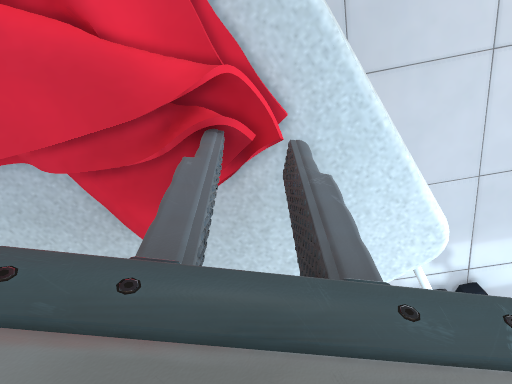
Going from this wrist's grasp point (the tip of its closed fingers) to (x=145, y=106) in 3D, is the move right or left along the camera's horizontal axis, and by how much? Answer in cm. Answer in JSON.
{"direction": "left", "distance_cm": 5.7}

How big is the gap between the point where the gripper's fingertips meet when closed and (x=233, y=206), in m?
0.075

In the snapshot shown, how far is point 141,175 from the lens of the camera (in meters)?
0.230

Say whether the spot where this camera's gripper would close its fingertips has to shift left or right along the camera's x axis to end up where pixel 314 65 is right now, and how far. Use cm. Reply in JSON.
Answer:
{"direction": "right", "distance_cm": 3.8}

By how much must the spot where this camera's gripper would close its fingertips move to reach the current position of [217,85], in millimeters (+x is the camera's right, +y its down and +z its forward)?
(-22, -41, 3)

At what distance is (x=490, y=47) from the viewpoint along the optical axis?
3.415 feet

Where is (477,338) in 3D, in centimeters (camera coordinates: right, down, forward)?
(4.5, 3.0, 7.1)

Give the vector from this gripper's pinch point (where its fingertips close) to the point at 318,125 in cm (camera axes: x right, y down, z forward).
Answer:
(4.4, -2.4, 3.6)

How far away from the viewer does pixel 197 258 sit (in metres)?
0.107

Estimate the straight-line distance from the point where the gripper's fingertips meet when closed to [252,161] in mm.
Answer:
48

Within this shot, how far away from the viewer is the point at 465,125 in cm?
115.1

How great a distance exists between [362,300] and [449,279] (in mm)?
1616

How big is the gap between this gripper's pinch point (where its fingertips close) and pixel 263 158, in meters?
0.048

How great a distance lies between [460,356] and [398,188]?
214 mm

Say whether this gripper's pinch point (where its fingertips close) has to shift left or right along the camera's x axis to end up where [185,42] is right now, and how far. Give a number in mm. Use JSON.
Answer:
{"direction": "left", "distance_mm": 41}

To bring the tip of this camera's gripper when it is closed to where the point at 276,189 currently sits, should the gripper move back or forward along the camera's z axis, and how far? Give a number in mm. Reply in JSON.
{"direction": "forward", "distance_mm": 59}

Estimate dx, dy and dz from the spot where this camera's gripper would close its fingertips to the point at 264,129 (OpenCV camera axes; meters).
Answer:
(0.006, -0.015, 0.002)

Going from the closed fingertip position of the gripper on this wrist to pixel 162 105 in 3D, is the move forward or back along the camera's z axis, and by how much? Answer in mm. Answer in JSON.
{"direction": "back", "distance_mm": 19}

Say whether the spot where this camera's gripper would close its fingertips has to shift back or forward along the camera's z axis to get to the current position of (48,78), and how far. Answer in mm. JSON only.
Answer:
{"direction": "back", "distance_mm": 20}

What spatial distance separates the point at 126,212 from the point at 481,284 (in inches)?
64.73
